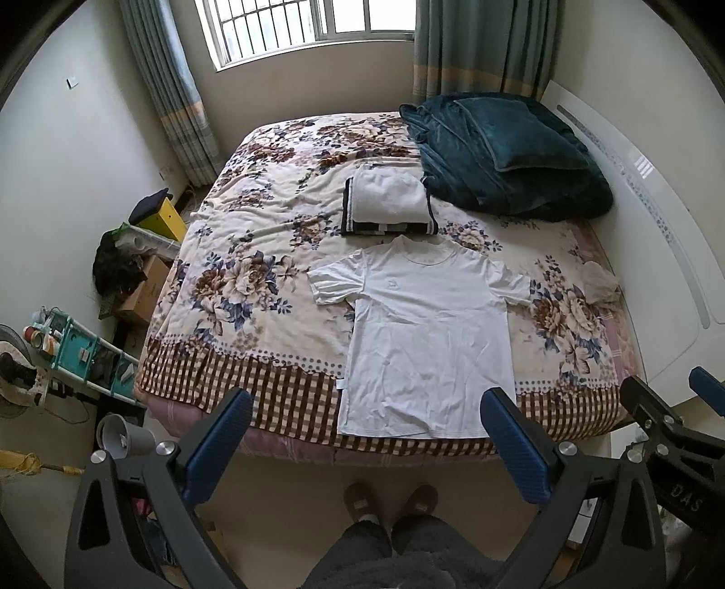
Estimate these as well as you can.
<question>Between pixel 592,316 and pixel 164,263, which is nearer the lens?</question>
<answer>pixel 592,316</answer>
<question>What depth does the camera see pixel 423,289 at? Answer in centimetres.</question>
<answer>66.0 cm</answer>
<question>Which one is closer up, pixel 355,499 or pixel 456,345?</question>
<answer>pixel 456,345</answer>
